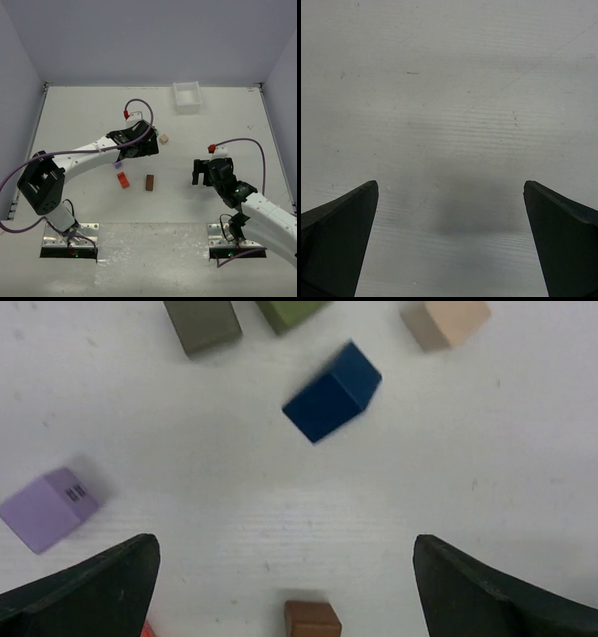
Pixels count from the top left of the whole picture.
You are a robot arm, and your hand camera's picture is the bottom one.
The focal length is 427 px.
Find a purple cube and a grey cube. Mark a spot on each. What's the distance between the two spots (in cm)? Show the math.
Purple cube: at (47, 510), depth ~ 20.3 cm
Grey cube: at (202, 315), depth ~ 19.9 cm
Difference across the image ~ 11.9 cm
Depth difference = 20.3 - 19.9 = 0.4 cm
Distance = sqrt(difference across the image**2 + depth difference**2) = sqrt(11.9**2 + 0.4**2) = 11.9 cm
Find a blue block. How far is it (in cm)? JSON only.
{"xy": [332, 393], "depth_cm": 22.3}
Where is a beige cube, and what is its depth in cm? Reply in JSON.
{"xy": [445, 310], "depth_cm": 22.1}
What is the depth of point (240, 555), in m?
0.257
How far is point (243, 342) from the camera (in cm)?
23.2
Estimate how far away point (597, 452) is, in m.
0.290
